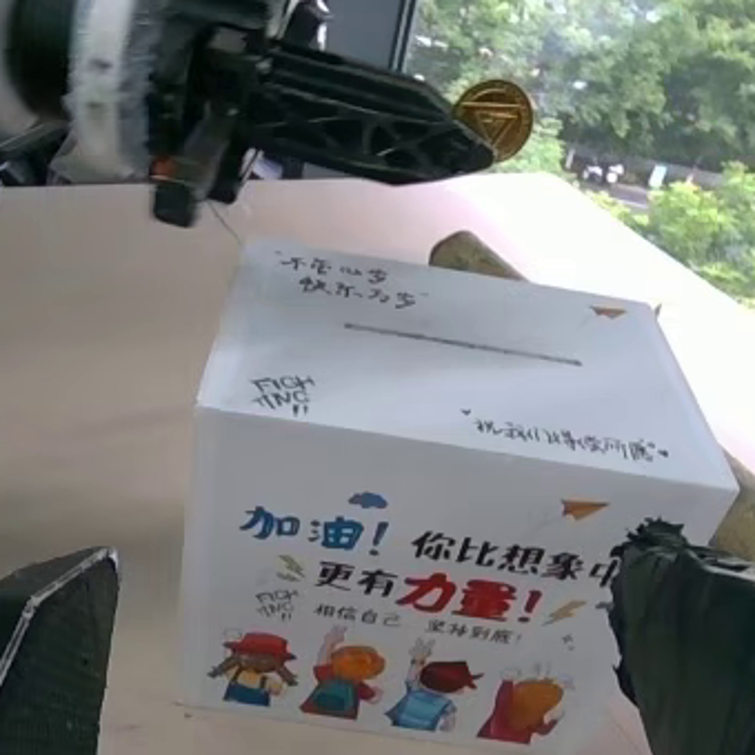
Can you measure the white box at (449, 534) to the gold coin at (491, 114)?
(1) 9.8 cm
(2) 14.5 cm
2
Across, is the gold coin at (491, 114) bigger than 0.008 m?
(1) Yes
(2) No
1
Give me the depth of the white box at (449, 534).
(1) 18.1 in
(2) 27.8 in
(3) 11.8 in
3
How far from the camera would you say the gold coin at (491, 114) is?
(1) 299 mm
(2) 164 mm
1
